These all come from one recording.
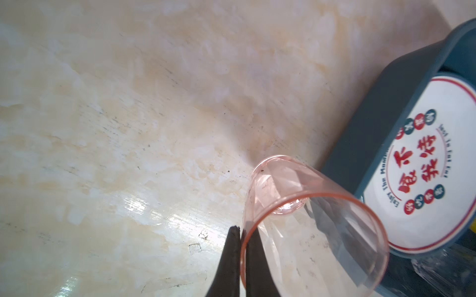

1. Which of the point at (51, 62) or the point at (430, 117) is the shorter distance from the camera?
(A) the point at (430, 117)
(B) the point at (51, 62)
(B) the point at (51, 62)
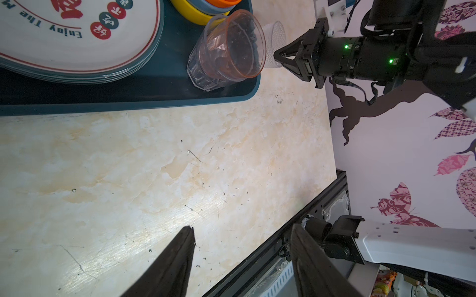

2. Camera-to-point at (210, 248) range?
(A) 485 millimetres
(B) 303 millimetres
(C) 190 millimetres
(B) 303 millimetres
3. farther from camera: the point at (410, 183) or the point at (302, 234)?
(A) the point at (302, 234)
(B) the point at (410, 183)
(B) the point at (410, 183)
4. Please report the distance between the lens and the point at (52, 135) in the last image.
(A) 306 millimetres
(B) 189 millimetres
(B) 189 millimetres
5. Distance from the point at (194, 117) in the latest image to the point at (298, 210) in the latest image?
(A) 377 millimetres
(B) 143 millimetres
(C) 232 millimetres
(A) 377 millimetres
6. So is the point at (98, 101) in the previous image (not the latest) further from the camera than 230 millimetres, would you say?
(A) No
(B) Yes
(A) No
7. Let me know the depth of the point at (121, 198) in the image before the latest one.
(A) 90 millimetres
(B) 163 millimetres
(B) 163 millimetres
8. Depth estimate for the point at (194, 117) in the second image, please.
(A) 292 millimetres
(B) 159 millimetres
(A) 292 millimetres
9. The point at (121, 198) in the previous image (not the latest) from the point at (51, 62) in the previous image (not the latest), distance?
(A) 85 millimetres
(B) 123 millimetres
(B) 123 millimetres
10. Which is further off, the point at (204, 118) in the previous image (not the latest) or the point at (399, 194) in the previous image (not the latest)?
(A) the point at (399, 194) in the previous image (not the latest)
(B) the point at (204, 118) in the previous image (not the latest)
(A) the point at (399, 194) in the previous image (not the latest)
